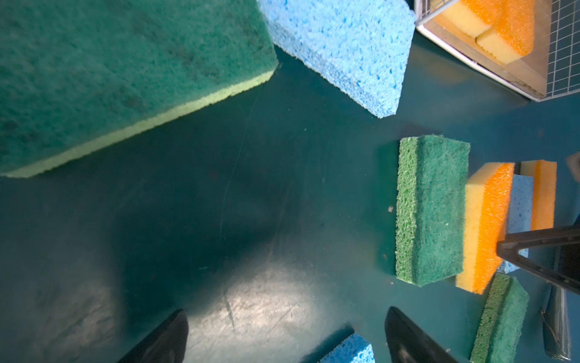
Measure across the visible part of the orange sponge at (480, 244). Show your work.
Real size ≈ 12.2 cm
Opposite edges: (474, 292), (491, 163)
Size in pixels = √((491 − 474)² + (292 − 163)²) = 130 px
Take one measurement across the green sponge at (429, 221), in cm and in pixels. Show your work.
Real size ≈ 11.2 cm
Opposite edges: (426, 284), (435, 135)
Size in pixels = √((435 − 426)² + (284 − 135)²) = 149 px
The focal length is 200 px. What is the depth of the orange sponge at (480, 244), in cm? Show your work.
Depth = focal length × real size / size in pixels = 200 × 12.2 / 130 = 18.8 cm
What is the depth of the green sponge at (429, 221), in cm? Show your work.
Depth = focal length × real size / size in pixels = 200 × 11.2 / 149 = 15.0 cm
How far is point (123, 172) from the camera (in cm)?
9.0
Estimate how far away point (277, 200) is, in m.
0.124
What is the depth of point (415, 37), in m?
0.170
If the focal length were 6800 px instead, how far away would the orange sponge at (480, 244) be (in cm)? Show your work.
Depth = focal length × real size / size in pixels = 6800 × 12.2 / 130 = 638.2 cm
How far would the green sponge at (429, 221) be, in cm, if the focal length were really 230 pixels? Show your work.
Depth = focal length × real size / size in pixels = 230 × 11.2 / 149 = 17.3 cm
